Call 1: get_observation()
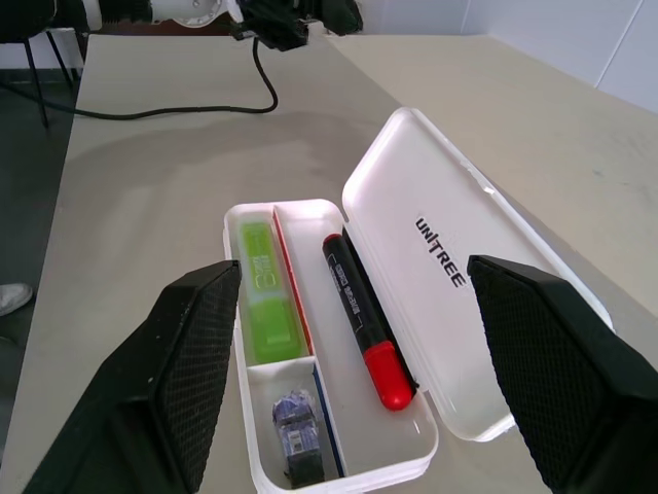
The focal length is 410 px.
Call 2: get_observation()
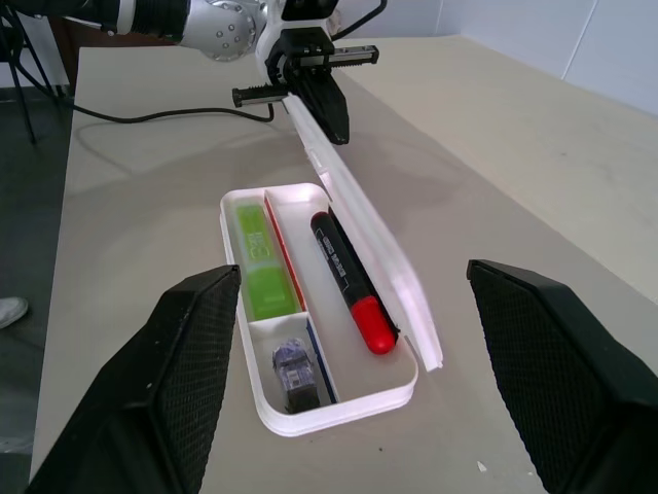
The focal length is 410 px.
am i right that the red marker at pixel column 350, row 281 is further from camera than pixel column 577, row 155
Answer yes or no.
No
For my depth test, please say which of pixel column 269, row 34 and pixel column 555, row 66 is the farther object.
pixel column 555, row 66
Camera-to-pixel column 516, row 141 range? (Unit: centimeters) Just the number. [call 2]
47.9
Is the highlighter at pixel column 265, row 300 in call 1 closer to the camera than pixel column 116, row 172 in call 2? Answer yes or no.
Yes
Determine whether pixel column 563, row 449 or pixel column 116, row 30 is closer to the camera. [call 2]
pixel column 563, row 449
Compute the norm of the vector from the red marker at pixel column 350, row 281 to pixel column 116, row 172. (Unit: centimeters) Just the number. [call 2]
24.7
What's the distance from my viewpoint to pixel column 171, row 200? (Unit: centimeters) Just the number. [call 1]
32.1
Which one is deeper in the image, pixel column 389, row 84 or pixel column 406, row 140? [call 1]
pixel column 389, row 84
